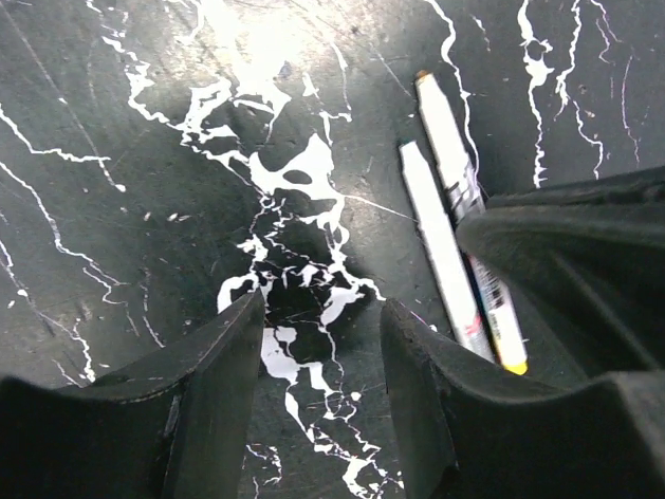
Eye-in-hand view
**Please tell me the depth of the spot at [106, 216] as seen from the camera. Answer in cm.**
It's roughly 13.0 cm from the lens.

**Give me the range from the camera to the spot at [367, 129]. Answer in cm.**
That's 14.0 cm.

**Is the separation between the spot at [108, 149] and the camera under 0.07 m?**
no

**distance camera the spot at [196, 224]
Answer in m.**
About 0.137 m.

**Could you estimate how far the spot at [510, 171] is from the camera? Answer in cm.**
The camera is 15.7 cm from the spot at [510, 171].

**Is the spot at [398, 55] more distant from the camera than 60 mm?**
yes

